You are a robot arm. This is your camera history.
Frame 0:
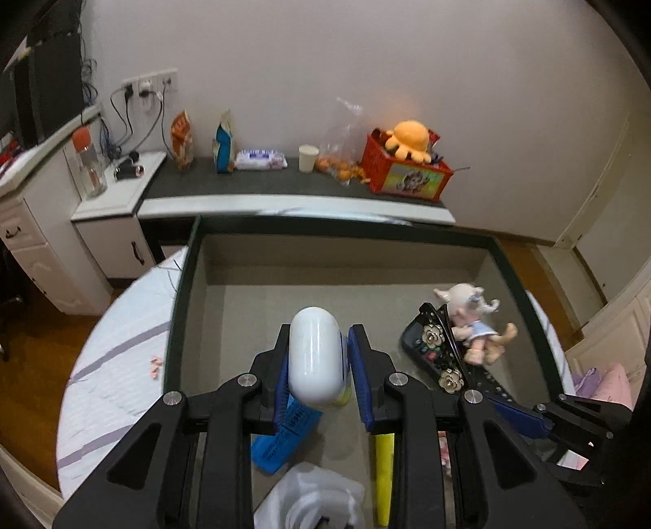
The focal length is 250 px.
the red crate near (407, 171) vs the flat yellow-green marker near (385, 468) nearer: The flat yellow-green marker
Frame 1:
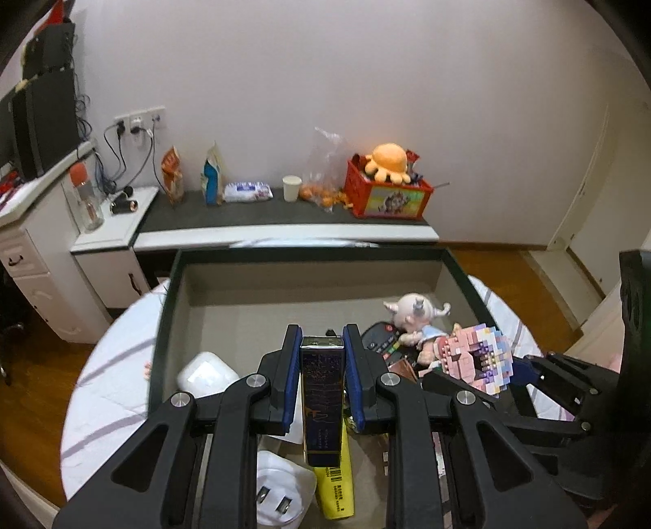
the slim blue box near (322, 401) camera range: 0.093 m
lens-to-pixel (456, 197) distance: 1.292 m
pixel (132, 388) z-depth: 0.151 m
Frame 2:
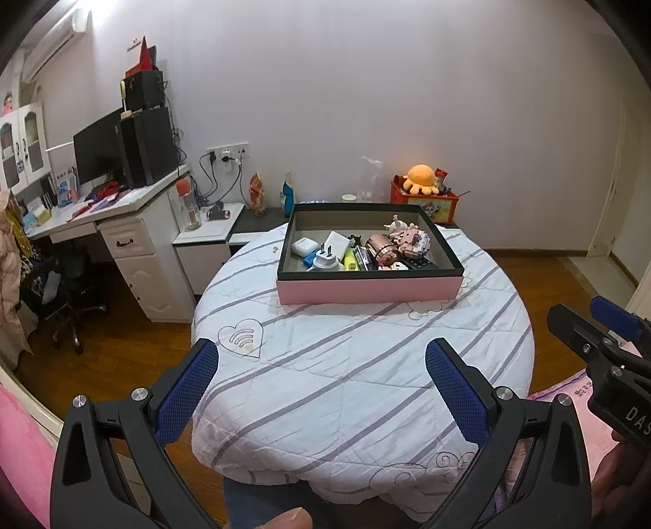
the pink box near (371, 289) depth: 0.353 m
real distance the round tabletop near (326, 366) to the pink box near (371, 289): 0.129 m
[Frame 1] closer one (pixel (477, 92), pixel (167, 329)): Pixel (167, 329)
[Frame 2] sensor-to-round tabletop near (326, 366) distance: 0.286 m
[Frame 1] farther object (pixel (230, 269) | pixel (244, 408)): Pixel (230, 269)
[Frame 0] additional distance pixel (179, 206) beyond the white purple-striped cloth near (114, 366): 0.556 m
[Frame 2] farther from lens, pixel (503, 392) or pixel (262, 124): Pixel (262, 124)
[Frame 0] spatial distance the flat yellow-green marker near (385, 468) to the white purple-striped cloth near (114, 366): 0.199 m
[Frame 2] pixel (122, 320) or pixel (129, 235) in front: Pixel (129, 235)
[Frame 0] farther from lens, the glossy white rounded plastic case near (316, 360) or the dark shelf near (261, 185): The dark shelf
